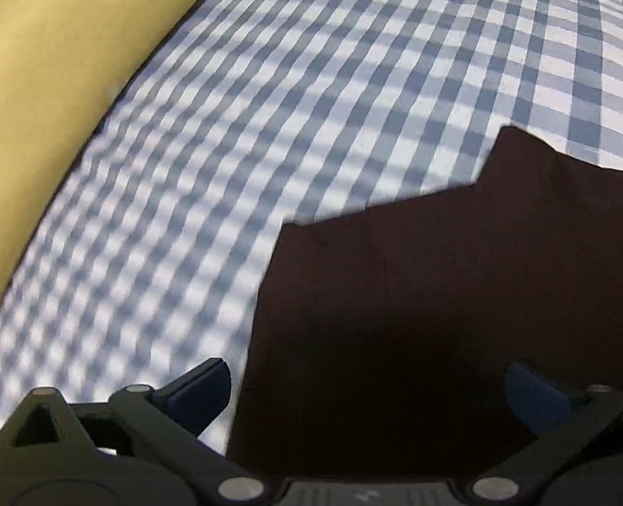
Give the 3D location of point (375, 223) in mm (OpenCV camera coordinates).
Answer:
(37, -17, 253)

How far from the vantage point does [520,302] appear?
8.64 inches

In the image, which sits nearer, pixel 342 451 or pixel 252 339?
pixel 342 451

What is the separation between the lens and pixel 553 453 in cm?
6.3

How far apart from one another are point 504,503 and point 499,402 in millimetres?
164

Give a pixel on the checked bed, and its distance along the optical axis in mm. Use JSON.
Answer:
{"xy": [364, 58], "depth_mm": 337}

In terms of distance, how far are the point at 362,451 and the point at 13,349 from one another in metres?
0.262

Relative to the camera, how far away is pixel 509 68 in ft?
1.015

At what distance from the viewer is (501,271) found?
22.9cm

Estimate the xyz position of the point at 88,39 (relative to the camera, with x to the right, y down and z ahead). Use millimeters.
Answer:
(-220, -202, 341)

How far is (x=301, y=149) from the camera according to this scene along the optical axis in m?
0.299

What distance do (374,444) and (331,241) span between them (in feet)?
0.379

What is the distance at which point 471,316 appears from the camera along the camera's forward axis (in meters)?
0.221

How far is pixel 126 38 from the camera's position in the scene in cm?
37.6

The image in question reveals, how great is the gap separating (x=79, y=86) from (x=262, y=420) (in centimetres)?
33.7

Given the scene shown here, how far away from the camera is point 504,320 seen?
0.217 m

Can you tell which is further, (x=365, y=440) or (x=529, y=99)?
(x=529, y=99)

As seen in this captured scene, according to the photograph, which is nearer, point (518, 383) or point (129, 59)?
point (518, 383)
